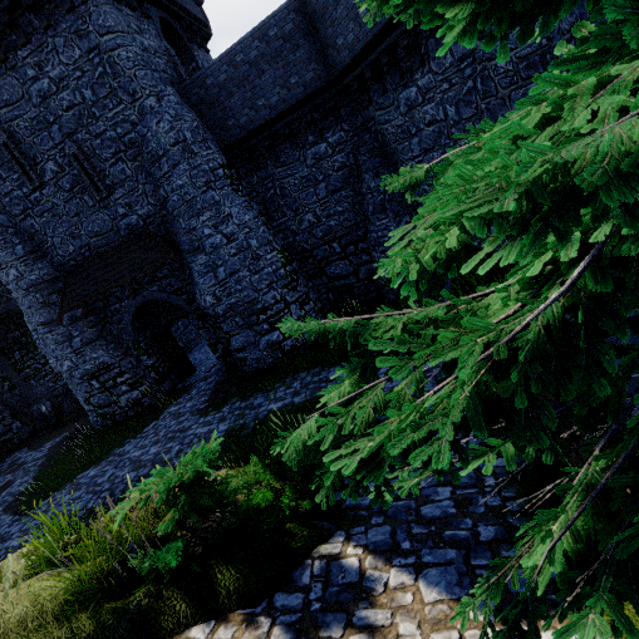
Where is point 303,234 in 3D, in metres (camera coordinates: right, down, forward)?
(-0.66, -3.63, 17.49)

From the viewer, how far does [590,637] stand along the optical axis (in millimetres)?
1502

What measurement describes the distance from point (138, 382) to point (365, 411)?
59.9 feet

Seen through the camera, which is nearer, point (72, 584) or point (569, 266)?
point (569, 266)

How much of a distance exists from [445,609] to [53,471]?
18.1 m

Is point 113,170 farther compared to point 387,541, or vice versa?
point 113,170

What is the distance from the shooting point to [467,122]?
10.4 m

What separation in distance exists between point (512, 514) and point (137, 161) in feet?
52.2

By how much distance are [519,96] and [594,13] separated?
7634 millimetres

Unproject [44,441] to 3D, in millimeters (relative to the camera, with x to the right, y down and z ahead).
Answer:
(-14427, 6475, 21683)

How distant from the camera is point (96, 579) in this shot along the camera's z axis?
184 inches

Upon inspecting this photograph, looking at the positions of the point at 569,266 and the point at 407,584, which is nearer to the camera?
the point at 569,266

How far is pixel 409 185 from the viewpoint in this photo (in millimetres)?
4080

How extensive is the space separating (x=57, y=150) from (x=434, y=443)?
18.0 metres

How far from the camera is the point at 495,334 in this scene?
7.39ft

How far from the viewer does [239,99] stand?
1531 cm

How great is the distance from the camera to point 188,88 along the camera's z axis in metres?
15.8

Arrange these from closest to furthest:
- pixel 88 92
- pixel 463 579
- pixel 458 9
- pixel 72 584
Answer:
1. pixel 458 9
2. pixel 463 579
3. pixel 72 584
4. pixel 88 92

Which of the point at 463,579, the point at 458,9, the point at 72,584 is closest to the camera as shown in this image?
the point at 458,9

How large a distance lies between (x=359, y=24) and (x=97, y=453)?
1671cm

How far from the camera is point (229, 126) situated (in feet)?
52.2

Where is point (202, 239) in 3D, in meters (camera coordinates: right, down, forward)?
(-4.23, -2.90, 15.05)

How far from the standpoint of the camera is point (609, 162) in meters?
1.10
